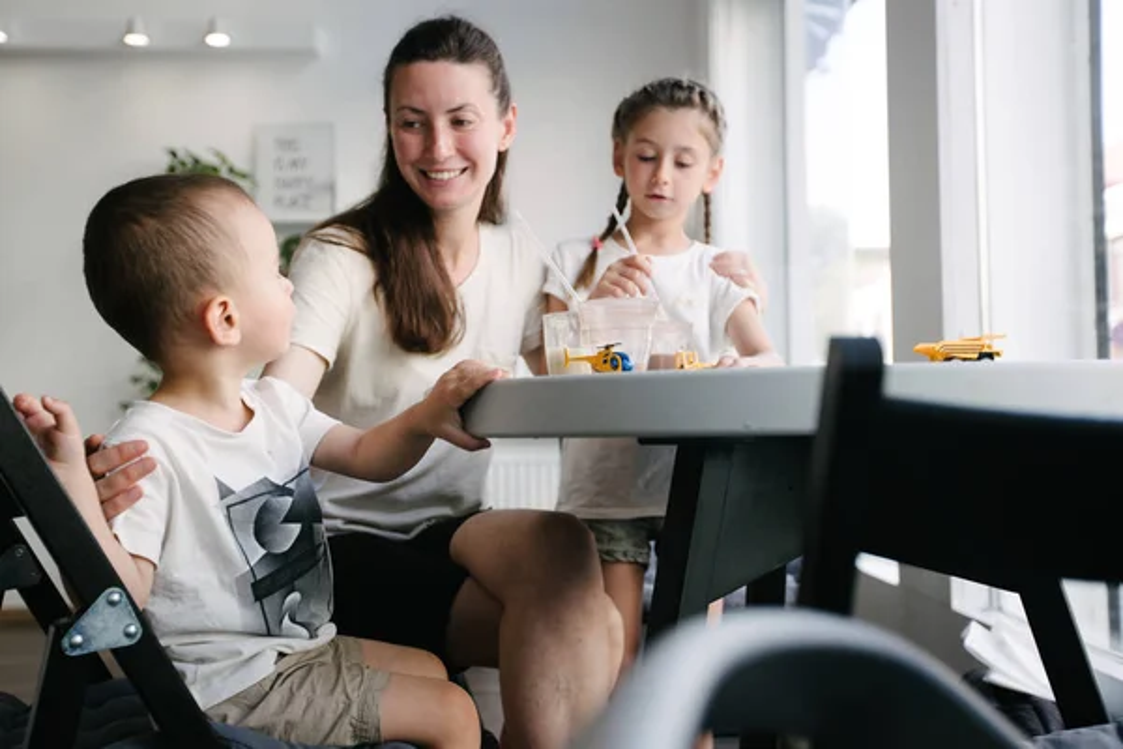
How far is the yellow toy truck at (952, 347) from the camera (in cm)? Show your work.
Edges: (914, 352), (1000, 349)
Actual span ≈ 8.3 cm
Span in pixels = √((1000 − 914)² + (352 − 349)²) = 86 px
Focal length ≈ 1180 px
Depth = focal length × actual span / span in pixels = 1180 × 8.3 / 86 = 113.9 cm
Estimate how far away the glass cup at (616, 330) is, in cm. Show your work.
Edges: (578, 316), (657, 316)
Actual span ≈ 9.0 cm
Span in pixels = 657 − 578 = 79 px
Depth = focal length × actual span / span in pixels = 1180 × 9.0 / 79 = 134.4 cm
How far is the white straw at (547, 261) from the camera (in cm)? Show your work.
Edges: (515, 209), (577, 306)
Actual span ≈ 17.3 cm
Span in pixels = √((577 − 515)² + (306 − 209)²) = 115 px
Depth = focal length × actual span / span in pixels = 1180 × 17.3 / 115 = 177.5 cm
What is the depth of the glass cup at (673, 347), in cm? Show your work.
Edges: (670, 319), (670, 369)
Actual span ≈ 5.9 cm
Span in pixels = 369 − 319 = 50 px
Depth = focal length × actual span / span in pixels = 1180 × 5.9 / 50 = 139.2 cm
